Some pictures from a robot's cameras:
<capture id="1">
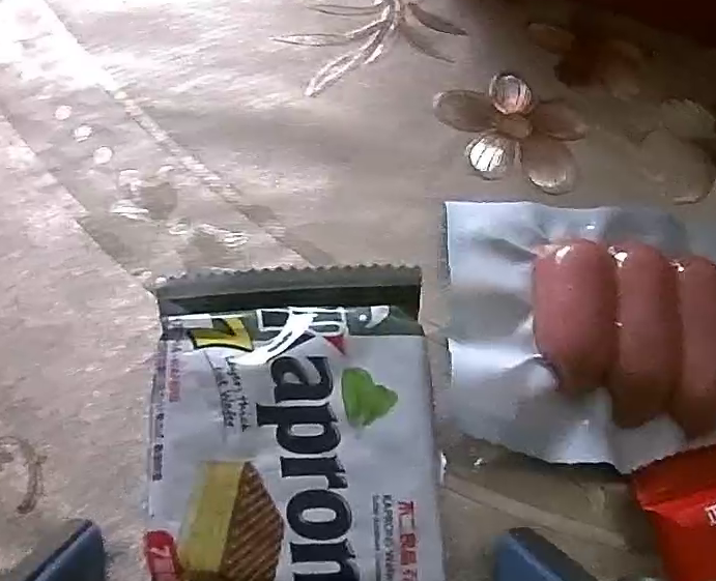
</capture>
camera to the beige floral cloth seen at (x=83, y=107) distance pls 0.195 m
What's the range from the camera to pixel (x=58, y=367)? 0.162 m
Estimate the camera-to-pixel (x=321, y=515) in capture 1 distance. 0.137 m
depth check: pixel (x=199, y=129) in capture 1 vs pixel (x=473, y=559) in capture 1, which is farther Pixel (x=199, y=129) in capture 1
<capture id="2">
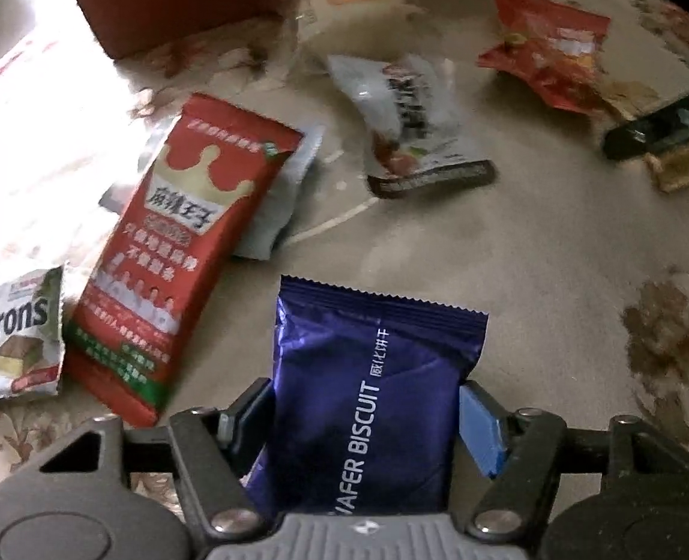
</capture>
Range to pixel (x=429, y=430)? 0.131 m
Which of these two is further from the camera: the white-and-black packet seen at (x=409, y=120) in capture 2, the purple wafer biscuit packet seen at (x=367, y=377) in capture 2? The white-and-black packet
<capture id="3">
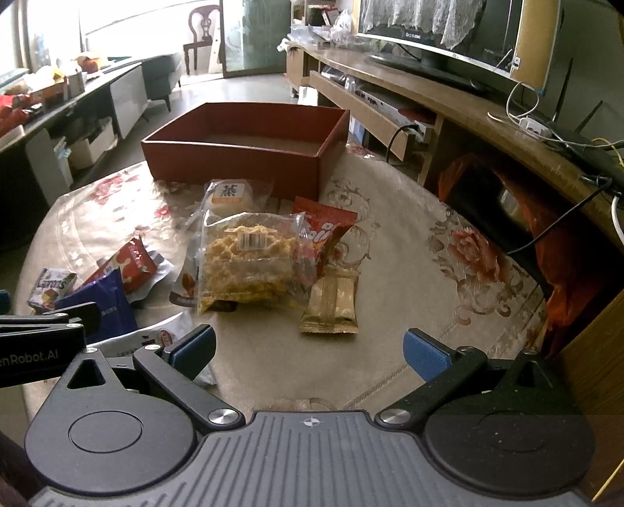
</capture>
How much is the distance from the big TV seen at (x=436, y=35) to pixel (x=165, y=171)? 0.715 m
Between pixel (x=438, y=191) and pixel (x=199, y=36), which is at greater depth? Pixel (x=199, y=36)
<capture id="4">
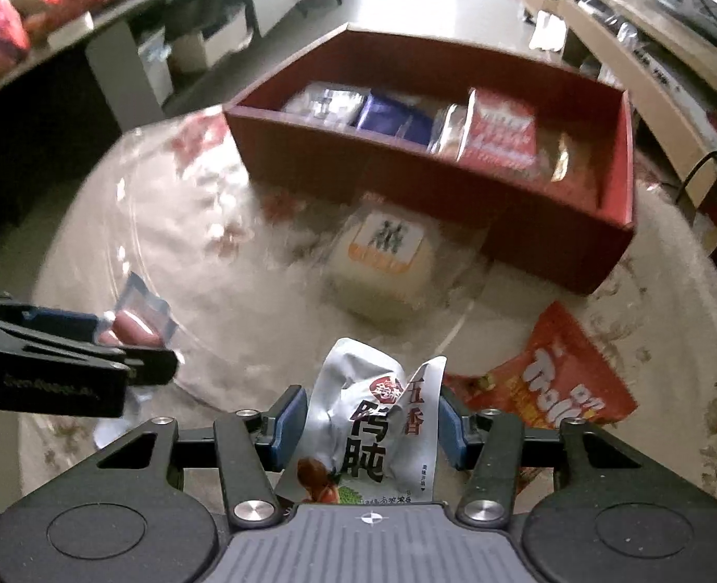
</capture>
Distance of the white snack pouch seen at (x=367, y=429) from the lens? 0.121 m
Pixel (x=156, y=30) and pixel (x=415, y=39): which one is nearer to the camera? Pixel (x=415, y=39)
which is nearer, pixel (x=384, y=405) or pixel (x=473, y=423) Pixel (x=473, y=423)
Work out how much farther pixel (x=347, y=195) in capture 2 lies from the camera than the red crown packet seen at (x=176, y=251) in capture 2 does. 0.027 m
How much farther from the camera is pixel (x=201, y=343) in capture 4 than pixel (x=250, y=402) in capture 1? 0.082 m
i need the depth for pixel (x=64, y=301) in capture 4 0.258 m
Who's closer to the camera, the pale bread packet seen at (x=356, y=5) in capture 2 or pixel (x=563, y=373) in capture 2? Pixel (x=563, y=373) in capture 2
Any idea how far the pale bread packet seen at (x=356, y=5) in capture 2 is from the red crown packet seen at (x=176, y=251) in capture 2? 0.143 m
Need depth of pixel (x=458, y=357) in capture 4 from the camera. 0.208 m
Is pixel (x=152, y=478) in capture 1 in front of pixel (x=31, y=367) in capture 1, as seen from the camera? Yes
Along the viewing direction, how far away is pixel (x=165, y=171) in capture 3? 0.379 m
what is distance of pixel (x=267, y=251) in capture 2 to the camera 0.171 m
